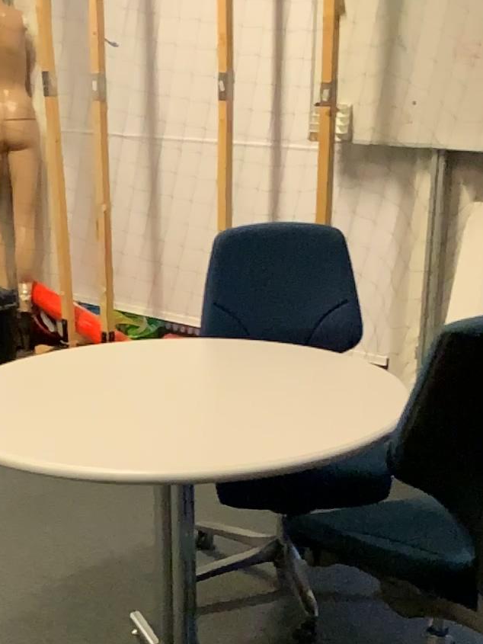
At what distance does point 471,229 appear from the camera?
422cm

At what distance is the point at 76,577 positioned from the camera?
3323 millimetres

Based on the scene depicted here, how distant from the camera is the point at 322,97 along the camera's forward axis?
438 centimetres

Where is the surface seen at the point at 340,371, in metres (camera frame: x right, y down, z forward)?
(0.22, 0.11, 2.74)

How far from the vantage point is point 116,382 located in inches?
104

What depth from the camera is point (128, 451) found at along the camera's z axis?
219 centimetres

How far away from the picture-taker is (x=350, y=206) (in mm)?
4603

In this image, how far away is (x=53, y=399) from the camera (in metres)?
2.50

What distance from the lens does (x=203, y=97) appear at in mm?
4981

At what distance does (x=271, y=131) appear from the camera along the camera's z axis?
186 inches

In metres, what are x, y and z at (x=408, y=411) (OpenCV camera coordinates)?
(0.32, 0.17, 2.36)
